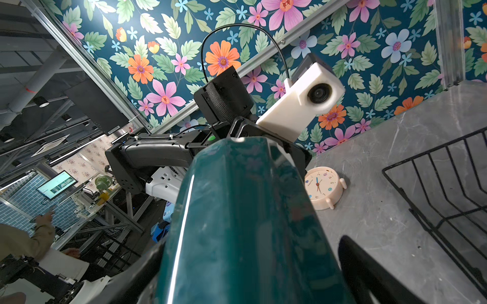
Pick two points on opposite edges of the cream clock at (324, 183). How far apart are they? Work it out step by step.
Actual span: about 12.4 cm
Edge pixels: (317, 167), (334, 206)
Span in the image = sqrt((334 - 317)^2 + (206 - 167)^2) = 43 px
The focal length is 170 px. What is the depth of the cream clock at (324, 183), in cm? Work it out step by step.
Depth = focal length * actual span / span in the image = 170 * 12.4 / 43 = 49.0 cm
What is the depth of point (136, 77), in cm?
61.8
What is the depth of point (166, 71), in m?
0.606
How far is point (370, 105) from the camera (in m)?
0.638
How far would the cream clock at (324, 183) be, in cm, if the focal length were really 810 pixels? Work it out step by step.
Depth = focal length * actual span / span in the image = 810 * 12.4 / 43 = 233.6 cm
